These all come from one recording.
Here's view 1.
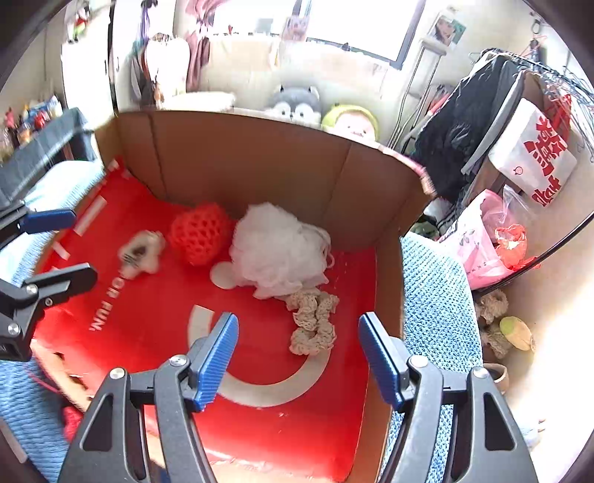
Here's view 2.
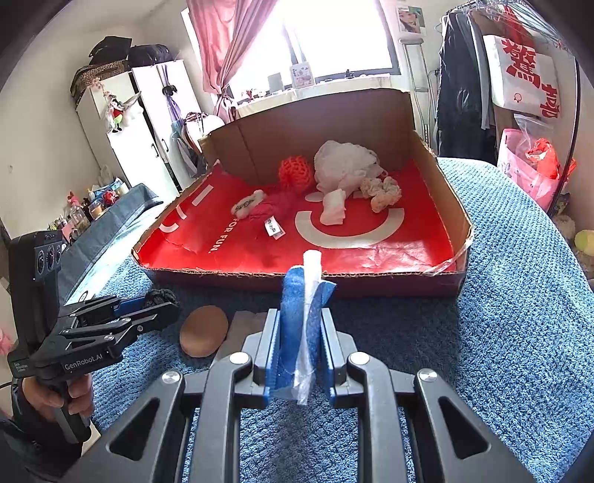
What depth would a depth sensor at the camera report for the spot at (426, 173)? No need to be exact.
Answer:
The camera is 22 cm from the spot at (426, 173).
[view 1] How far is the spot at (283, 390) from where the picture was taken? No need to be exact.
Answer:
Maybe 17 cm.
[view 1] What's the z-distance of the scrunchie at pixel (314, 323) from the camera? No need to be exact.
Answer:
It's about 20 cm away.
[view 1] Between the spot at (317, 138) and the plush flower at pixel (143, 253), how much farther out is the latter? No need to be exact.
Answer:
Looks like 4 cm.
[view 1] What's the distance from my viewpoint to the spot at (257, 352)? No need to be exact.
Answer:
Roughly 19 cm from the viewpoint.
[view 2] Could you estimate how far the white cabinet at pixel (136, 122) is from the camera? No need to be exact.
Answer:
Close to 114 cm.
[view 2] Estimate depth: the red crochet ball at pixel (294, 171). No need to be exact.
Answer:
The red crochet ball at pixel (294, 171) sits about 30 cm away.
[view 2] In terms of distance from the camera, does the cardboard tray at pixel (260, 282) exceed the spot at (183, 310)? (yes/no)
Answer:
no
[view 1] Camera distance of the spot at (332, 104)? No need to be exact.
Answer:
Maybe 136 cm.
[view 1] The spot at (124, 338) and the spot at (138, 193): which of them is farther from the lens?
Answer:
It's the spot at (138, 193).
